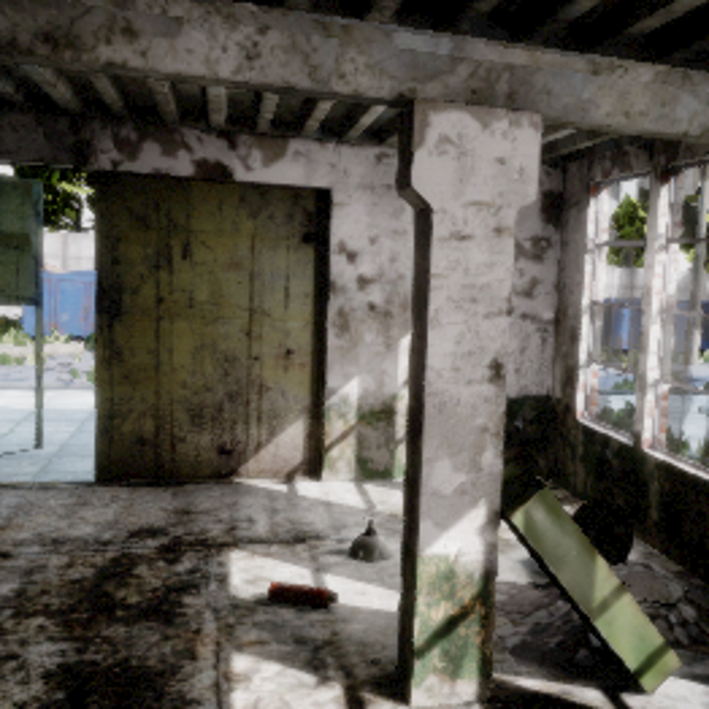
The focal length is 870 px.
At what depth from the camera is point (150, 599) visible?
780cm

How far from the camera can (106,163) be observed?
441 inches

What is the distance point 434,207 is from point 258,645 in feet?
11.9

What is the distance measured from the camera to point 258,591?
26.1 ft

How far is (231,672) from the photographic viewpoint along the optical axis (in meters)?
6.38

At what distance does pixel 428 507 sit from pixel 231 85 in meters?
2.89

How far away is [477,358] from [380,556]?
3.76 meters

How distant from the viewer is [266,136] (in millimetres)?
11390

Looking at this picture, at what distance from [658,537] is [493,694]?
3801 millimetres

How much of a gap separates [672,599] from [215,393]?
6.89 meters

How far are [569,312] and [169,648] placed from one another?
7.00m

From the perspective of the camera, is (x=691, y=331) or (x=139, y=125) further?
(x=691, y=331)

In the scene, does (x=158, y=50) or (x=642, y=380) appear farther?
(x=642, y=380)

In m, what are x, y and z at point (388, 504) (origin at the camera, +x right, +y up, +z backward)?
(0.50, -1.86, -10.81)

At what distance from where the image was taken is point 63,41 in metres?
5.20

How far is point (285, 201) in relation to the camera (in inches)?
464

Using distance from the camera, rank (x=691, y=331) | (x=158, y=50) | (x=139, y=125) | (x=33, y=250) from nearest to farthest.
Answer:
(x=158, y=50) < (x=139, y=125) < (x=33, y=250) < (x=691, y=331)

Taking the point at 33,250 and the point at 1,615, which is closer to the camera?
the point at 1,615

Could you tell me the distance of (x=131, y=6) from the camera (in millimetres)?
5128

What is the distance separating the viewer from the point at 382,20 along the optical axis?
18.9 ft

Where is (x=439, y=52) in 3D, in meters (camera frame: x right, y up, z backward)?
(0.56, 1.86, -5.37)

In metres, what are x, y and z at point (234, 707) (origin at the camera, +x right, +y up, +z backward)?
(-0.72, -2.30, -5.88)

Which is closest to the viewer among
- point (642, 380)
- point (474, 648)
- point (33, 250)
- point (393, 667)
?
point (474, 648)
